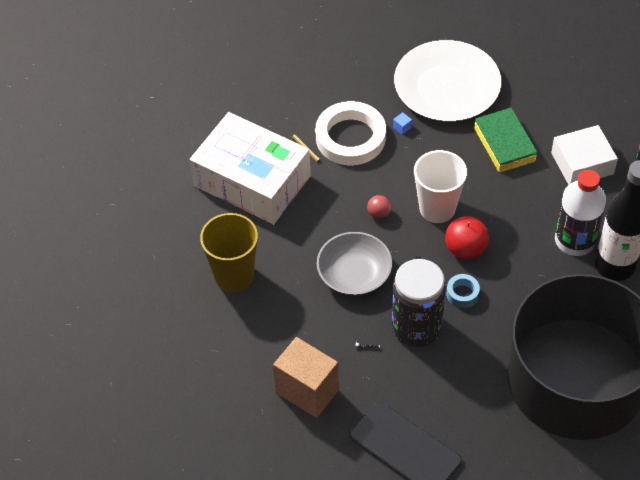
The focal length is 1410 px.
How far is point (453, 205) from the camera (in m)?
2.11
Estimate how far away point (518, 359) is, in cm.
188.2
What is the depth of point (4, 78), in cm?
233.6
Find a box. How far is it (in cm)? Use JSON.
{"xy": [306, 377], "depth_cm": 190.7}
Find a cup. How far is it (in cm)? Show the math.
Position in the image: (230, 243)
Edge pixels: (220, 215), (247, 285)
Apparent size = sqrt((247 - 220)^2 + (285 - 215)^2) = 75 px
Real size ≈ 11.3 cm
Depth = focal length * real size / apparent size = 1410 * 11.3 / 75 = 212.4 cm
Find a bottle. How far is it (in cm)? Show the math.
Position in the image: (580, 215)
Edge pixels: (561, 207), (601, 217)
Apparent size = sqrt((601 - 561)^2 + (217 - 207)^2) = 41 px
Real size ≈ 5.9 cm
Depth = focal length * real size / apparent size = 1410 * 5.9 / 41 = 202.9 cm
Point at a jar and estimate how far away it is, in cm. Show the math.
Position in the image: (418, 302)
Edge pixels: (393, 301), (443, 304)
Apparent size = sqrt((443 - 393)^2 + (304 - 301)^2) = 50 px
Real size ≈ 6.9 cm
Depth = focal length * real size / apparent size = 1410 * 6.9 / 50 = 194.6 cm
